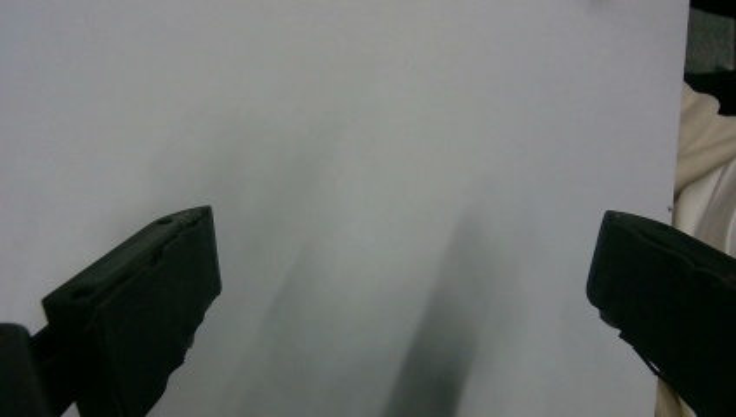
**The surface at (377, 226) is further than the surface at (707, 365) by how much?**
7.9 cm

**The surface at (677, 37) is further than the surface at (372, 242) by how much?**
7.6 cm

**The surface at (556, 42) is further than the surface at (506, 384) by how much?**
7.0 cm

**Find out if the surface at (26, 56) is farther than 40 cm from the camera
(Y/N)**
N

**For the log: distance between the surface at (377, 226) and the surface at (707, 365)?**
9.7 cm

